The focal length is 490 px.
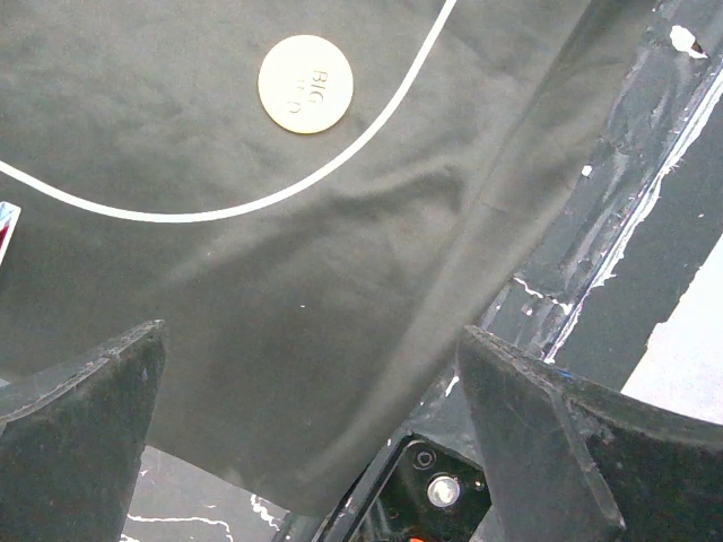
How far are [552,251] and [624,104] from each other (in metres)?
0.093

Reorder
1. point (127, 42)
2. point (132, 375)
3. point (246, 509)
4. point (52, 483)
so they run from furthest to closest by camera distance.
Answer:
point (246, 509) > point (127, 42) > point (132, 375) > point (52, 483)

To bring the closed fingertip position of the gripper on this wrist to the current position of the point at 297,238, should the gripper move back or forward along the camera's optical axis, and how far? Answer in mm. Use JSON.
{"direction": "forward", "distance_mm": 126}

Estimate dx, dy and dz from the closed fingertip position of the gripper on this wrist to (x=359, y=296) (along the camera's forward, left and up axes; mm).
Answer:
(137, -14, 4)

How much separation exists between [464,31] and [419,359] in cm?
18.8

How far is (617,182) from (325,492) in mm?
256

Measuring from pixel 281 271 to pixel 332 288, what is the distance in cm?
3.1

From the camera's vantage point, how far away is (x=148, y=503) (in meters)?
0.282

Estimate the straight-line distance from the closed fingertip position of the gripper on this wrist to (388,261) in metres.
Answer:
0.142

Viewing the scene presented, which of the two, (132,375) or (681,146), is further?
(681,146)

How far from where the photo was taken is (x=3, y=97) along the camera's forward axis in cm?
24.0

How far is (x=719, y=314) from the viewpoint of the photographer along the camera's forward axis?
32.3cm

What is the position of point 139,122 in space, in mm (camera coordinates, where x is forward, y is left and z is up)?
(253, 119, 80)

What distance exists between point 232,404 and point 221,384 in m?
0.014

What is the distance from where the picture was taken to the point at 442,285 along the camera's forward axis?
0.293 m

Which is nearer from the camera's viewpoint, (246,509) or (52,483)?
(52,483)

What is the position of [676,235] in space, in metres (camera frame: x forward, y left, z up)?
(0.311, -0.189, 0.021)

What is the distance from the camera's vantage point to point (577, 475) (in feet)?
0.278

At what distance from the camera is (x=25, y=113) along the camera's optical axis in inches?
9.54

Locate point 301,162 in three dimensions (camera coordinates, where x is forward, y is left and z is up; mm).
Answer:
(269, 34, 60)

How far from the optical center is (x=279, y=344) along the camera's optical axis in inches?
11.05

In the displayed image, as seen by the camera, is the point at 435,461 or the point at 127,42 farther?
the point at 435,461

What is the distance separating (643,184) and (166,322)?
29.1cm

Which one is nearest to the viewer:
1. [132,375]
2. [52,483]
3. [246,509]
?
[52,483]

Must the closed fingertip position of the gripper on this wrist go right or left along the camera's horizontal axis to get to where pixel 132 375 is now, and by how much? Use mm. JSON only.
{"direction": "left", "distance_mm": 42}

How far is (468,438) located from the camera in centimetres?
31.2

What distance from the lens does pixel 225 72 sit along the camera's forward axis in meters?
0.257
